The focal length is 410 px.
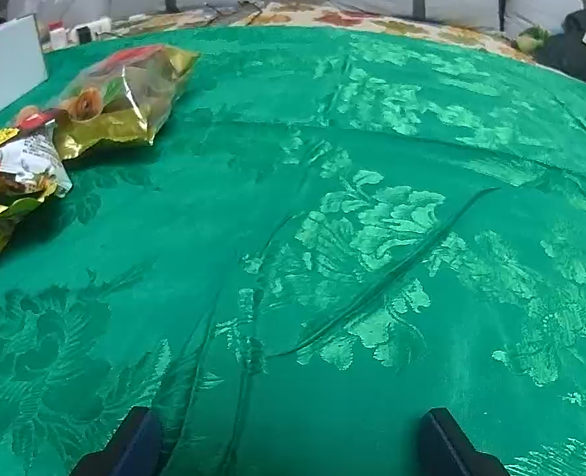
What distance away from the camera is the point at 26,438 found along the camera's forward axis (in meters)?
0.10

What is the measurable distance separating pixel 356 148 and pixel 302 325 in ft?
0.45

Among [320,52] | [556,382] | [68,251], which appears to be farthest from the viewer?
[320,52]

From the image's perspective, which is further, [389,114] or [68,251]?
[389,114]

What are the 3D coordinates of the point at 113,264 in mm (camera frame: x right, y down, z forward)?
(-80, 10, 169)

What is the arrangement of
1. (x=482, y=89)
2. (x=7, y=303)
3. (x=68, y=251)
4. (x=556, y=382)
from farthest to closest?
(x=482, y=89) > (x=68, y=251) > (x=7, y=303) > (x=556, y=382)

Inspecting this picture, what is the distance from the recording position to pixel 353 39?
493 millimetres

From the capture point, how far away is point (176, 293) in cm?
15.5

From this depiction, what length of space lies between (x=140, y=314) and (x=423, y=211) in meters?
0.14

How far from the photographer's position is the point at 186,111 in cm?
29.8

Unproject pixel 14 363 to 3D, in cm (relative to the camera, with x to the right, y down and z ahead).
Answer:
(-11.0, 4.5, 12.7)

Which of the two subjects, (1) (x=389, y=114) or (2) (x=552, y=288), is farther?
(1) (x=389, y=114)

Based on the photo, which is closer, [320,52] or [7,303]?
[7,303]

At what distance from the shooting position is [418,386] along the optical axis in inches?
4.85

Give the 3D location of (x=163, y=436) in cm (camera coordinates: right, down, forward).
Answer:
(-4.0, 6.0, 10.9)

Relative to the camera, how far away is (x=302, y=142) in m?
0.25

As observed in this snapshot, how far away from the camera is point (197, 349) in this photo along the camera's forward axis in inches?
5.31

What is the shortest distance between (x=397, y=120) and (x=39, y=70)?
45.0cm

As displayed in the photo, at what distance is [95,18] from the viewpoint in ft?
3.92

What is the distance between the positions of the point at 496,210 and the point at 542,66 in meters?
0.97

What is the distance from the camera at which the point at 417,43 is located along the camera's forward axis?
0.50 m

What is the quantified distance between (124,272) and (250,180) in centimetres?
8.5

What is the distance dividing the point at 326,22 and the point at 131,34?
1.694ft
